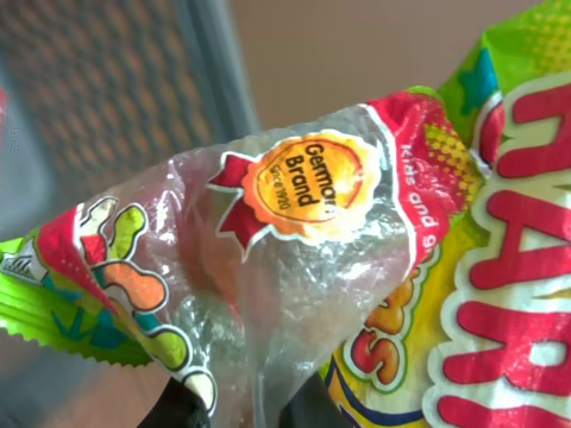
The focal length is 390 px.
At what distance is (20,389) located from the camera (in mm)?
386

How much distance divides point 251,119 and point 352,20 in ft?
0.79

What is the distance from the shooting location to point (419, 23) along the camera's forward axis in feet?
1.50

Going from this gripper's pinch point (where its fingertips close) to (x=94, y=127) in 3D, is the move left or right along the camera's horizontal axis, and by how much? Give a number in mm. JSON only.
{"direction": "left", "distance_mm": 180}

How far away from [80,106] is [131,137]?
64 millimetres

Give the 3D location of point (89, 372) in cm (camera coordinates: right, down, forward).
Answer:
(-24.7, 20.1, 46.5)

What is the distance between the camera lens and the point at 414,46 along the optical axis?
1.534 feet

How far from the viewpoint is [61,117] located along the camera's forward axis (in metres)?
0.38

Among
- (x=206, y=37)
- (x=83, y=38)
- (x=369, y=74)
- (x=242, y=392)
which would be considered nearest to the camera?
(x=242, y=392)

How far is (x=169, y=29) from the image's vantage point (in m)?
0.31

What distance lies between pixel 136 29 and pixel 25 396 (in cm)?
39.5

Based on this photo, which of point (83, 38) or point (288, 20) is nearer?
point (83, 38)

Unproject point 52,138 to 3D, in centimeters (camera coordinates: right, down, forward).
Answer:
(-24.6, -8.0, 38.6)

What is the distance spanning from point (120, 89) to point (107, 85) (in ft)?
0.05

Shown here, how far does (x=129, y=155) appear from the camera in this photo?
0.37 meters

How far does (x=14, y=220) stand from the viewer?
35.9 centimetres

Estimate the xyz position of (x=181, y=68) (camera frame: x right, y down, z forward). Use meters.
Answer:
(-0.090, -0.125, 0.325)

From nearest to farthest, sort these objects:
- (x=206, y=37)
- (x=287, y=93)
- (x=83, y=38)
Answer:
(x=206, y=37)
(x=83, y=38)
(x=287, y=93)

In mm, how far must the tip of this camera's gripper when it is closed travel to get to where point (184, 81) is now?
288

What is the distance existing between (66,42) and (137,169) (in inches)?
5.28

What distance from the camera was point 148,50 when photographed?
0.33 meters

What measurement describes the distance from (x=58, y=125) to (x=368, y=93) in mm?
367

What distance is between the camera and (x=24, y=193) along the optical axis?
1.222 feet

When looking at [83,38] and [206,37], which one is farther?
[83,38]

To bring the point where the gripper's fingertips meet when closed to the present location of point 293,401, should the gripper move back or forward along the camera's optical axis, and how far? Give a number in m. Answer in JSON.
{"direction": "back", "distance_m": 0.032}

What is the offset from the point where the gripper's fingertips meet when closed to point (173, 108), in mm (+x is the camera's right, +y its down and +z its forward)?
(-92, -129, 246)

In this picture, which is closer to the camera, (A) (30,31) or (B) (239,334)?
(B) (239,334)
